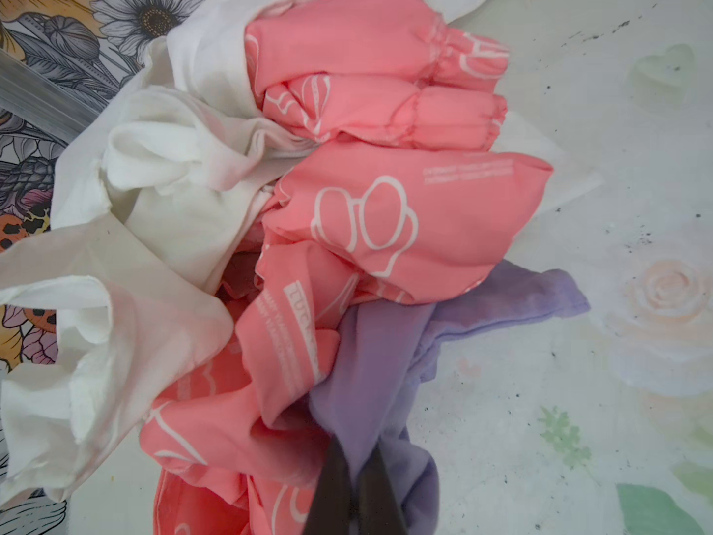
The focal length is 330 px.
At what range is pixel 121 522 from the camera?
304 millimetres

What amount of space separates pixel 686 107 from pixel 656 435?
208 millimetres

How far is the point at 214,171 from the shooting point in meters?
0.132

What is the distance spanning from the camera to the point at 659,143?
0.232 metres

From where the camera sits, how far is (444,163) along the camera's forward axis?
115mm

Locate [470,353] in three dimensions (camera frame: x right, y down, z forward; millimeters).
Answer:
(82, 58, 242)

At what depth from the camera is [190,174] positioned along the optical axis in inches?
5.59

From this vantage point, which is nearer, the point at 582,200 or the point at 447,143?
the point at 447,143

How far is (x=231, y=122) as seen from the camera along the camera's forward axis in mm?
141

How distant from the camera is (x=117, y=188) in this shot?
0.514 feet

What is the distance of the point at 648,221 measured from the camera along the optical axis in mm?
224

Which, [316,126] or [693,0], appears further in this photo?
[693,0]

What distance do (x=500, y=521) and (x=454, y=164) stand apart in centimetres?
21.8

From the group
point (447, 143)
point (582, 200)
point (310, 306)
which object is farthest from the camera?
point (582, 200)

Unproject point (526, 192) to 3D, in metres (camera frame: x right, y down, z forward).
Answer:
(0.059, -0.025, 0.115)

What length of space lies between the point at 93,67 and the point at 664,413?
0.638m

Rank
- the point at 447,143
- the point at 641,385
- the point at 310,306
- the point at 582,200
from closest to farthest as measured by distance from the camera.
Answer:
the point at 310,306 < the point at 447,143 < the point at 641,385 < the point at 582,200

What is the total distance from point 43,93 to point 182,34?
1.296 ft

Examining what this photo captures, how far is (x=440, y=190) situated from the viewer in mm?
114

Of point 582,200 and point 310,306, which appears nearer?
point 310,306

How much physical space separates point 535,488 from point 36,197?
1.923ft

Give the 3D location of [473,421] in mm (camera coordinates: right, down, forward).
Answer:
(81, 99, 232)

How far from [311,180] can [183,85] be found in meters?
0.101
